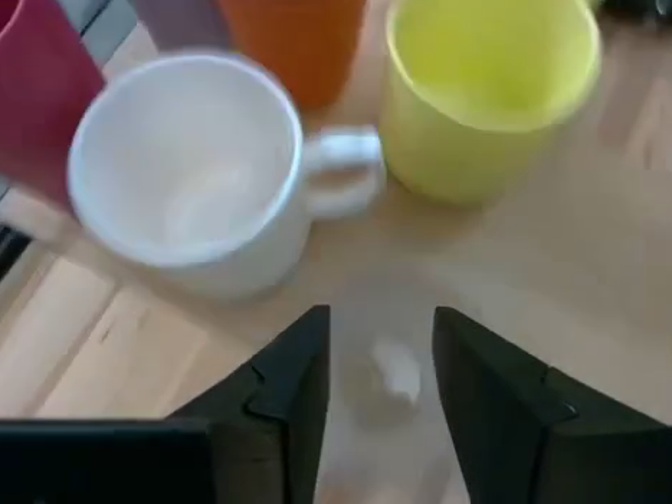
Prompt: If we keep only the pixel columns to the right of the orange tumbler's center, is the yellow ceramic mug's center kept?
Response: yes

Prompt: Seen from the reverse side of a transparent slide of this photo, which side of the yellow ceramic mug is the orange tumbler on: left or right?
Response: right

